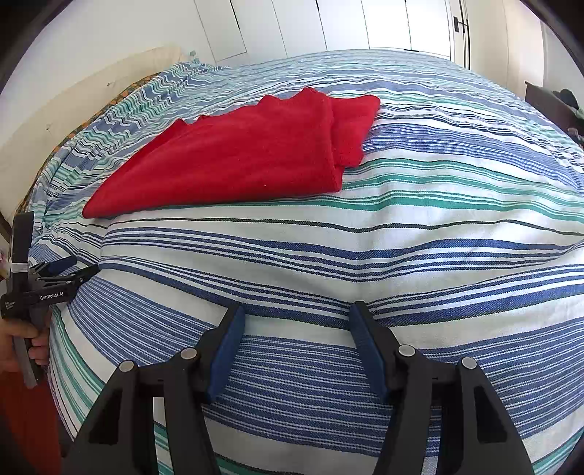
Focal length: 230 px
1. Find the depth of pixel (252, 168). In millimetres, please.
It's roughly 155 mm from the lens.
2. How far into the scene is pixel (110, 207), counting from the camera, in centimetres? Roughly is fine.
Close to 20 cm.
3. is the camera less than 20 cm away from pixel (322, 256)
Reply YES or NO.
YES
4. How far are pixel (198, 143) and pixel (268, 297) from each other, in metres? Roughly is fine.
Estimated: 0.20 m.
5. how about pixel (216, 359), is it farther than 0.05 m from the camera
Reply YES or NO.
YES
